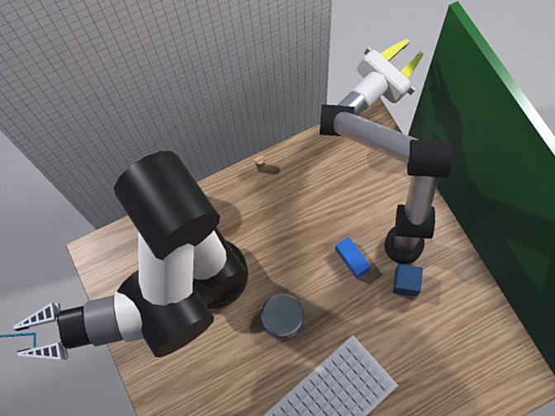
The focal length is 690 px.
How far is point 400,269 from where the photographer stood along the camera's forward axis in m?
1.37

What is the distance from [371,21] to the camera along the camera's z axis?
2.71 meters

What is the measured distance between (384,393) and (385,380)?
2.5cm

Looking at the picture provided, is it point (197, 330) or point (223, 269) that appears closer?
point (197, 330)

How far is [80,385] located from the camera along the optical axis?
2296mm

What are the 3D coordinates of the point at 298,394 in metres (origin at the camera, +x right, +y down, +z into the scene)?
(0.041, 0.358, 1.333)

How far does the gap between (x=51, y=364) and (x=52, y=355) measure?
4.428 ft

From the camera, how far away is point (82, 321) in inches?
42.06

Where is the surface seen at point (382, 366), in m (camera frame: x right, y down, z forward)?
(0.207, 0.311, 1.360)

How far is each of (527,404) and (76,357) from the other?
1.53m

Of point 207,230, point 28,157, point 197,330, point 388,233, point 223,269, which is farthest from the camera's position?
point 28,157

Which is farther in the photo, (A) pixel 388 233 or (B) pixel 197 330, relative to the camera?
(A) pixel 388 233

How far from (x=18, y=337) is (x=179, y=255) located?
1580 millimetres

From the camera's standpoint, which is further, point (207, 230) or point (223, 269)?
point (223, 269)

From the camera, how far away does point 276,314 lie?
53.82 inches

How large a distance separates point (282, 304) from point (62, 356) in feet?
1.49

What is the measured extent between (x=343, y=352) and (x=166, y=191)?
576mm

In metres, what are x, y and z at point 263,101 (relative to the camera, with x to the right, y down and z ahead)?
(-0.037, -0.286, 1.869)

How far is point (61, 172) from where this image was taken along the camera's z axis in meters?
1.70

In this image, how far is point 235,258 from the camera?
1325mm

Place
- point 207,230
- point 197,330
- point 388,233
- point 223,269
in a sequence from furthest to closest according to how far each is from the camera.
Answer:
point 388,233 → point 223,269 → point 197,330 → point 207,230

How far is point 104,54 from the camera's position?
1378 mm

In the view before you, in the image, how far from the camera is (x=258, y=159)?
4.806ft
